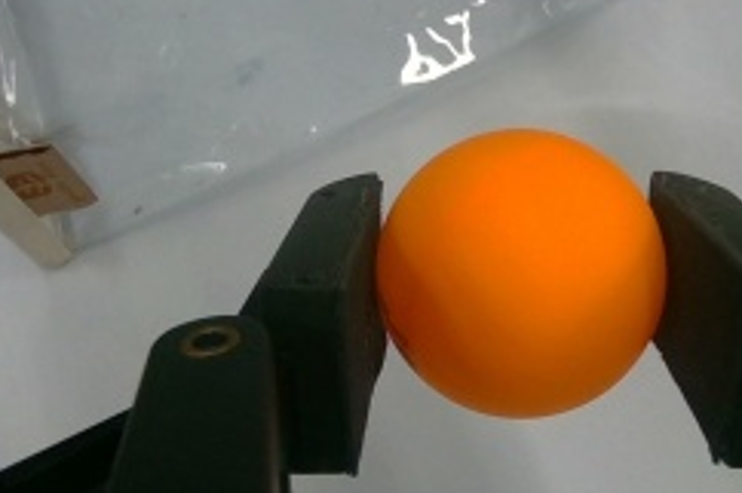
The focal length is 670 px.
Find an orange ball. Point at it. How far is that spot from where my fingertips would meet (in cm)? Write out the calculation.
Where the fingertips would meet: at (520, 280), depth ≈ 11.2 cm
Orange ball: at (519, 243), depth ≈ 9.0 cm
Ahead = object depth − fingertip depth = 9.0 − 11.2 = -2.2 cm
Right of the fingertips ≈ -0.2 cm
Down from the fingertips ≈ -0.6 cm
Total distance = √(ahead² + right² + down²) = √((-2.2)² + (-0.2)² + (-0.6)²) = 2.3 cm
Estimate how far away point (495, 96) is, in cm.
24.3
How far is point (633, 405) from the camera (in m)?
0.212
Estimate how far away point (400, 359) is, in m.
0.217
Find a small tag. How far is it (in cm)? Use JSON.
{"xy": [32, 169], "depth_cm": 18.4}
